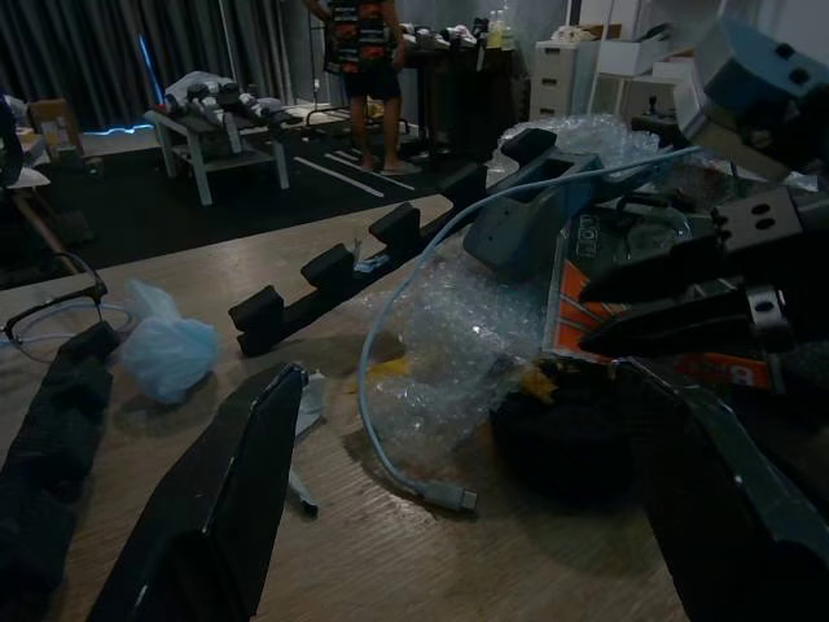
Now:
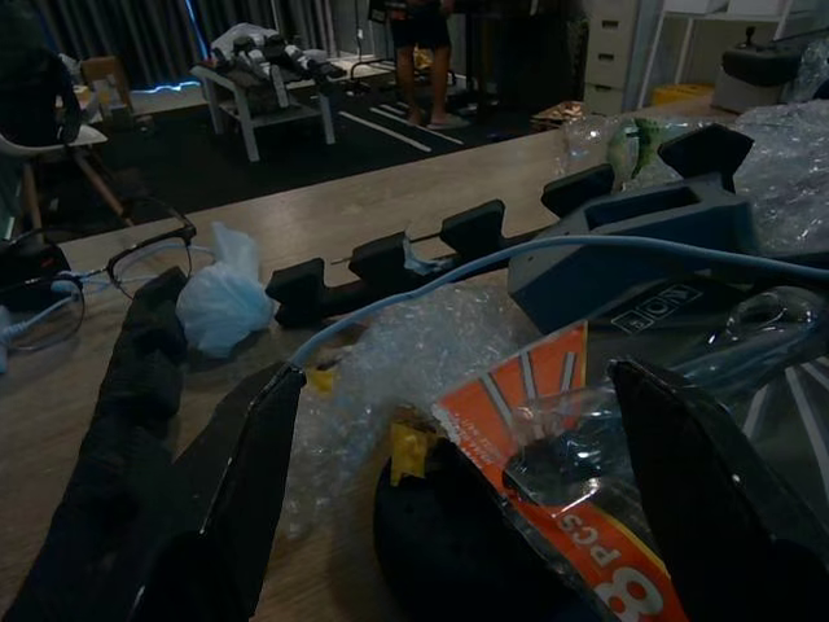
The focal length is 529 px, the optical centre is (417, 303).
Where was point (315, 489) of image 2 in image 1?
hidden
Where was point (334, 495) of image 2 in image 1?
hidden
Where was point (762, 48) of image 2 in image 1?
[663, 115]
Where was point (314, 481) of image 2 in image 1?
hidden
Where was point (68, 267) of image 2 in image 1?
out of view
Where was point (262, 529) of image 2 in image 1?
on the gripper
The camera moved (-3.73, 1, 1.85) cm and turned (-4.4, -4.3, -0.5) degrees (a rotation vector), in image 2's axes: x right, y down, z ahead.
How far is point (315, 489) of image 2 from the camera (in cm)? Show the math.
Same point in image 1: hidden, so can't triangulate
Depth ≈ 20.5 cm
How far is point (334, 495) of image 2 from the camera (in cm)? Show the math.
Same point in image 1: hidden, so can't triangulate
Depth ≈ 20.3 cm
